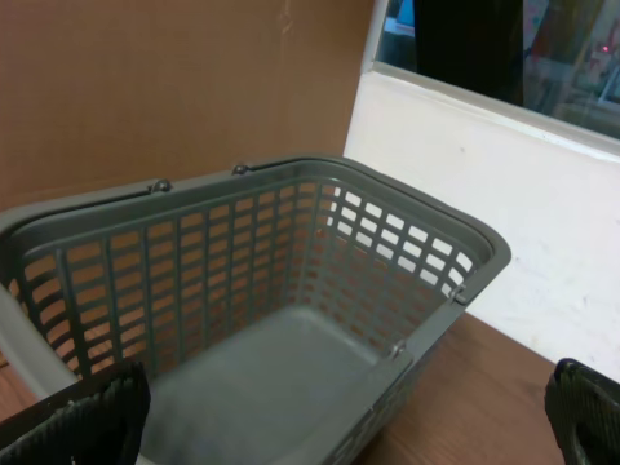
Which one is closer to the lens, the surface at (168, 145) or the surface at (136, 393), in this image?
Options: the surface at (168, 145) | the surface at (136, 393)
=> the surface at (136, 393)
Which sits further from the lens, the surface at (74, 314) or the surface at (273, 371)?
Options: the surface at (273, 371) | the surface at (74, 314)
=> the surface at (273, 371)
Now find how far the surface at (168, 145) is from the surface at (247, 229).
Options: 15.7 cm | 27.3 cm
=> 15.7 cm
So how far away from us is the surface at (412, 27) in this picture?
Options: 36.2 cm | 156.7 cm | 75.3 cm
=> 75.3 cm
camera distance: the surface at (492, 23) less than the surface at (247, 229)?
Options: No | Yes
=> No
